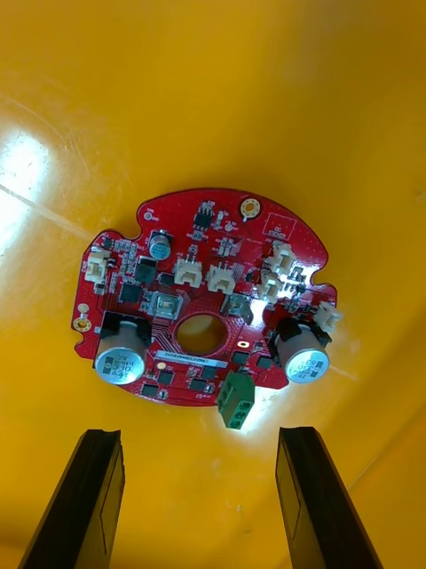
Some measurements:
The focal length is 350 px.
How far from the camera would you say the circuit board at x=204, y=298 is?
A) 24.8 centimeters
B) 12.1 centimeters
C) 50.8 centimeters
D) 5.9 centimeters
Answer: B) 12.1 centimeters
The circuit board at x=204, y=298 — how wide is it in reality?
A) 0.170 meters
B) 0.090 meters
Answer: B) 0.090 meters
